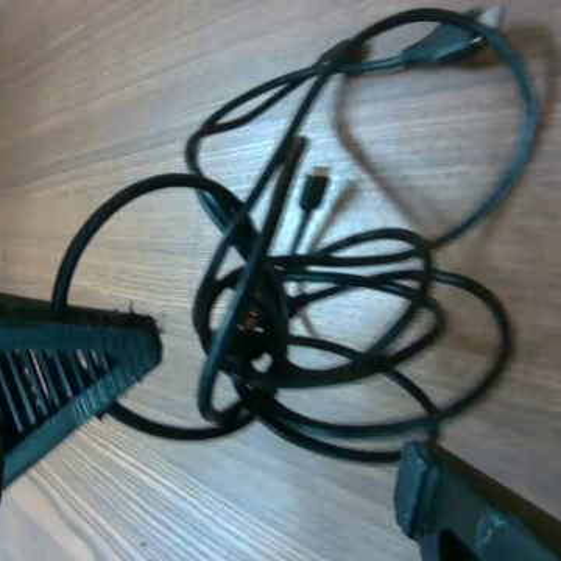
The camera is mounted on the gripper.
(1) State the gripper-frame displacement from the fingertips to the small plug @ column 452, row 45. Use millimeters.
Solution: Right by 129 millimeters, up by 73 millimeters, forward by 223 millimeters.
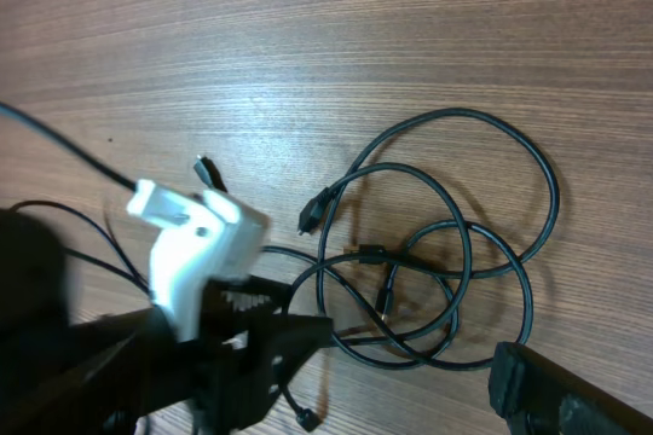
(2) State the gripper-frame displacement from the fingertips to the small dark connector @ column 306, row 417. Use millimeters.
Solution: Left by 18 millimeters, down by 236 millimeters, forward by 170 millimeters.
